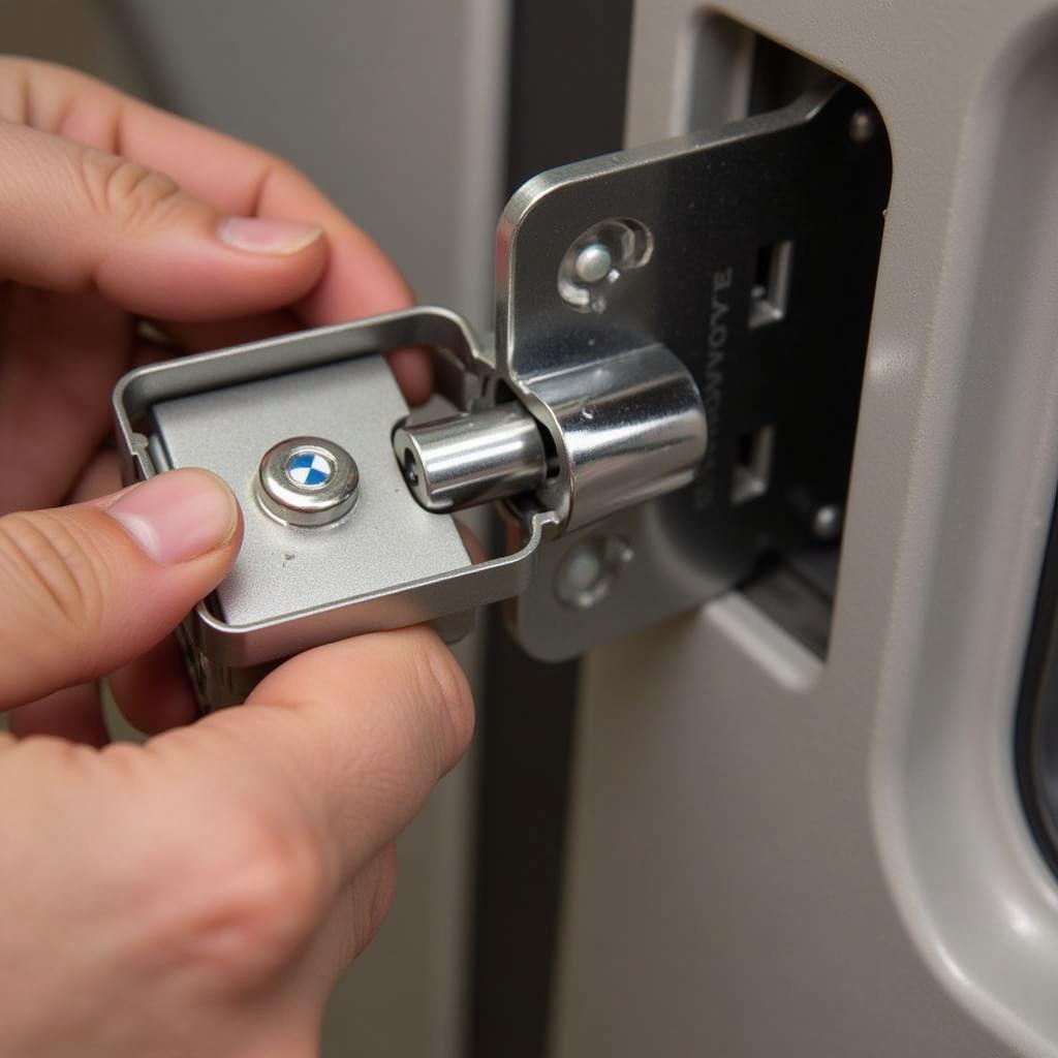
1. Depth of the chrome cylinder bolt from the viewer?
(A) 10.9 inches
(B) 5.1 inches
(A)
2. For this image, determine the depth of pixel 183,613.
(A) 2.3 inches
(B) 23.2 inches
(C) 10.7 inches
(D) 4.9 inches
(C)
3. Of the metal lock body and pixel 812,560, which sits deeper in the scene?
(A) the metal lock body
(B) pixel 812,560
(B)
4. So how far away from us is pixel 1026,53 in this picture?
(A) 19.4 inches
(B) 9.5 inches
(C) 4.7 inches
(B)
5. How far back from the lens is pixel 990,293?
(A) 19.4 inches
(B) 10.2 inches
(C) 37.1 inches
(B)
